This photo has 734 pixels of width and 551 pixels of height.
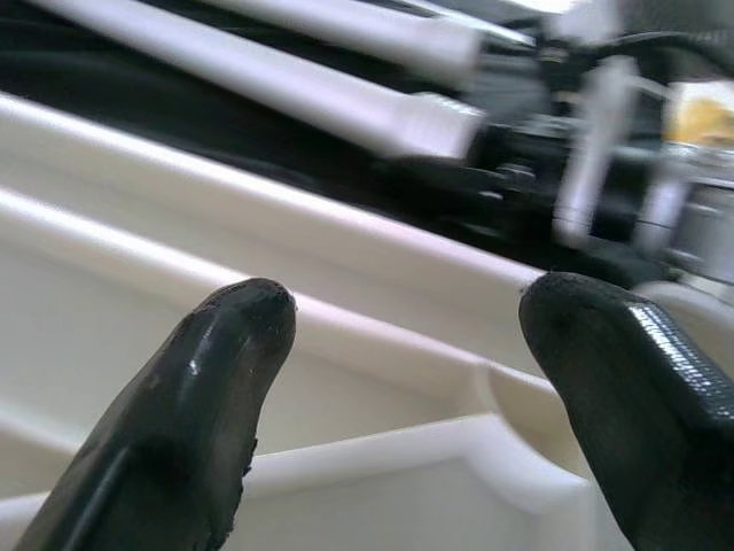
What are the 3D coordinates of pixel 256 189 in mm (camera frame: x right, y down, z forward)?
(-49, -36, 196)

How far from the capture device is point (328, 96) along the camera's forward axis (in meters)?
0.30

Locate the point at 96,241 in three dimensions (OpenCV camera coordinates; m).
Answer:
(-0.100, -0.012, 0.168)

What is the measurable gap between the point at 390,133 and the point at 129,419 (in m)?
0.24

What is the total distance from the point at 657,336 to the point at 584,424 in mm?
22

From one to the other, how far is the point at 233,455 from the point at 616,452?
0.06 m

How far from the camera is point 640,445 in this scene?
0.06 metres

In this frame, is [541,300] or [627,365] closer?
[627,365]

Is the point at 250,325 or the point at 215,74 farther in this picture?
the point at 215,74

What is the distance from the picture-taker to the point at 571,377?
0.273 ft

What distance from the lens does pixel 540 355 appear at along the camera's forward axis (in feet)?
0.31

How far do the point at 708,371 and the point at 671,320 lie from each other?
11mm

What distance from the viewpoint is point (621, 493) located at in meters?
0.07

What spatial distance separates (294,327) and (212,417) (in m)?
0.04

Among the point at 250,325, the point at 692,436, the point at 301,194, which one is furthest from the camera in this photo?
the point at 301,194

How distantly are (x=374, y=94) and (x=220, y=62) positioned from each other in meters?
0.12

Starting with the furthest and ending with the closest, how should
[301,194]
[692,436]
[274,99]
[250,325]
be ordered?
1. [274,99]
2. [301,194]
3. [250,325]
4. [692,436]

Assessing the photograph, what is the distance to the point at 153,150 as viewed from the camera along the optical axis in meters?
0.20

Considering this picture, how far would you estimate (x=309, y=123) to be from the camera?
300 millimetres

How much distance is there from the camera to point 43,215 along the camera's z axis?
17.2cm

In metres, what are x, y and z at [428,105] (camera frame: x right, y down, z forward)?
(0.034, -0.103, 0.280)

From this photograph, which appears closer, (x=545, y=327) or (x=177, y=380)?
(x=177, y=380)

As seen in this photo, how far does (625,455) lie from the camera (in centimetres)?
6.7
